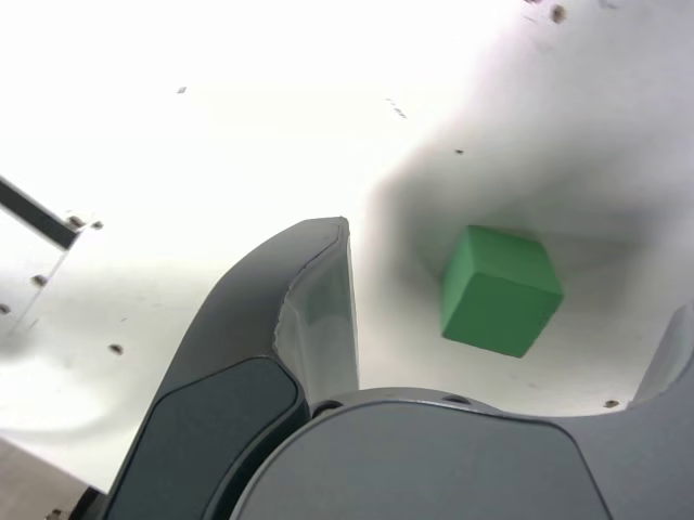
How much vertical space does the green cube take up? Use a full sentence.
In this pose, the height of the green cube is 1.5 inches.
